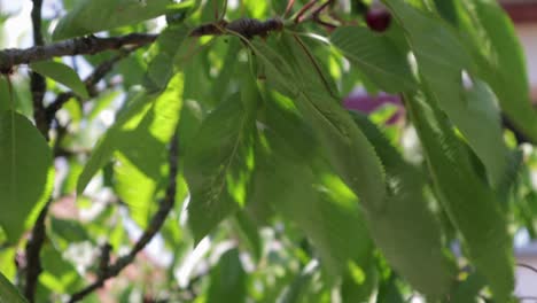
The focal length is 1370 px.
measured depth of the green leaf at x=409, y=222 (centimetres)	82.1
